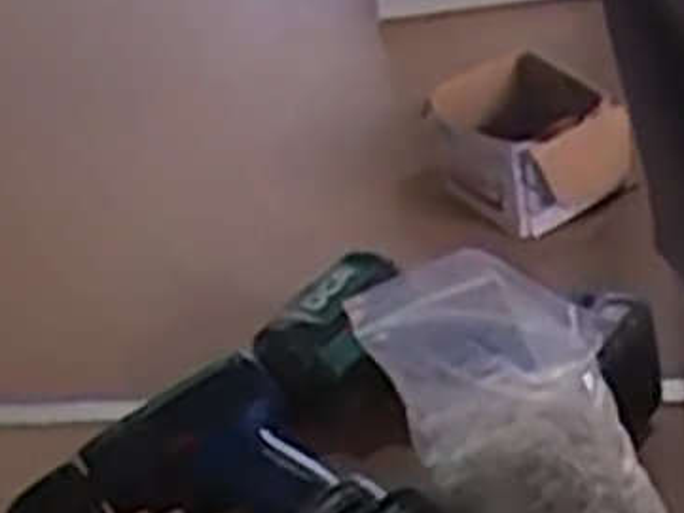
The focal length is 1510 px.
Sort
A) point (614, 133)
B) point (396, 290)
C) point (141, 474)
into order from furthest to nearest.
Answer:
point (614, 133) → point (141, 474) → point (396, 290)

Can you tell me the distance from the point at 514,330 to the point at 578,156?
14.10 inches

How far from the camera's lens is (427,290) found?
705mm

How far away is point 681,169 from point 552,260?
0.672 meters

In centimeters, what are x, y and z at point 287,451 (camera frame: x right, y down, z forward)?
(-2.8, 10.1, 78.1)

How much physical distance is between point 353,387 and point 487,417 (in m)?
0.172

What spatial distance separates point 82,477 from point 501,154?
0.412 m

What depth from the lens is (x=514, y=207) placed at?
1068 millimetres

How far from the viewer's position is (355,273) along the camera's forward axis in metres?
0.928

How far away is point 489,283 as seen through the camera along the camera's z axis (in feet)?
2.304

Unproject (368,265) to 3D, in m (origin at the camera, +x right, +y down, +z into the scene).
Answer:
(0.016, 0.006, 0.930)

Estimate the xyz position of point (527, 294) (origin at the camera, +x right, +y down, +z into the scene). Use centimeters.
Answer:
(8.8, 1.8, 71.4)

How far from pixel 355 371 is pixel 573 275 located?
0.230 m

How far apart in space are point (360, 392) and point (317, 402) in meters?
0.027

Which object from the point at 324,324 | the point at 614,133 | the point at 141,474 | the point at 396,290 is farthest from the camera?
the point at 614,133

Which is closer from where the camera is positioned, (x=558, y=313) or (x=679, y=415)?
(x=558, y=313)

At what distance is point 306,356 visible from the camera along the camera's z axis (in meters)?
0.886

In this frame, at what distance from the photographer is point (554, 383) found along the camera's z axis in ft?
2.371

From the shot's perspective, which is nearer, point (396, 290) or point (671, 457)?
point (396, 290)

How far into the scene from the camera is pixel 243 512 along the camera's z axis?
2.631ft

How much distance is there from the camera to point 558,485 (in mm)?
681

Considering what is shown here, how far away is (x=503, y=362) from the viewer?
2.381 ft

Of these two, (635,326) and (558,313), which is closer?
(558,313)
